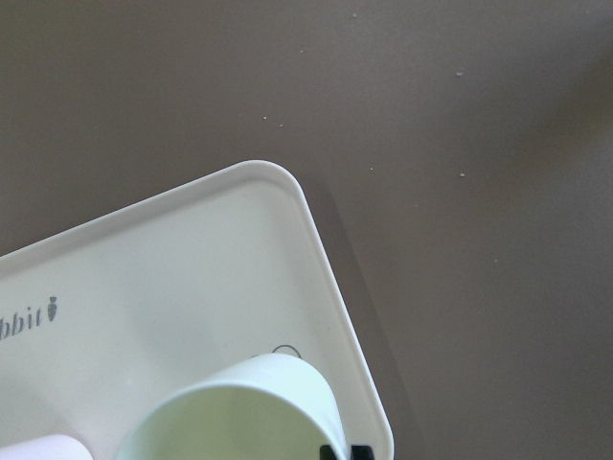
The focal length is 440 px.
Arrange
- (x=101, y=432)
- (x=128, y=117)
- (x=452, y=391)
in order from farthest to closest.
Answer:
(x=128, y=117)
(x=101, y=432)
(x=452, y=391)

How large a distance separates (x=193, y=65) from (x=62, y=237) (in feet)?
0.504

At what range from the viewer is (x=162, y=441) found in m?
0.188

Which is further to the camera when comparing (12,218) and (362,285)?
(12,218)

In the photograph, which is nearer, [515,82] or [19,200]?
[515,82]

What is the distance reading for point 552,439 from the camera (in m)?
0.260

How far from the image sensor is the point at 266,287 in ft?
0.960

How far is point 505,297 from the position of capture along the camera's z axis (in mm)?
273

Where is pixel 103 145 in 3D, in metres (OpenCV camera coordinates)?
(-0.149, -0.061, 0.323)

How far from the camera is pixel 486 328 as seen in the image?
27.3 centimetres

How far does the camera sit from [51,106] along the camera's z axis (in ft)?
1.093

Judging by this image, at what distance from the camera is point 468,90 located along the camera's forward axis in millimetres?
293

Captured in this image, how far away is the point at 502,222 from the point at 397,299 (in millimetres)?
82

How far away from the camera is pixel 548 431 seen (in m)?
0.260

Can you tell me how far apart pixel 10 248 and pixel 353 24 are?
296 mm

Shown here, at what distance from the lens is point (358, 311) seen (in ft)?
0.932

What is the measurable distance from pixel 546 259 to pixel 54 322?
0.330m

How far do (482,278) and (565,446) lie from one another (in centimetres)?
10.7

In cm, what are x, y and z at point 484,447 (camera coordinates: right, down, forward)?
(10.5, 13.1, 26.4)

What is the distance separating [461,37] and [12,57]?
0.336 m

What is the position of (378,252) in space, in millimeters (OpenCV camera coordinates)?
(46, 16, 287)

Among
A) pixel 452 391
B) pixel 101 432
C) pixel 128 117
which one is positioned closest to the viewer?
pixel 452 391

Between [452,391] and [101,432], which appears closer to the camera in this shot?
[452,391]
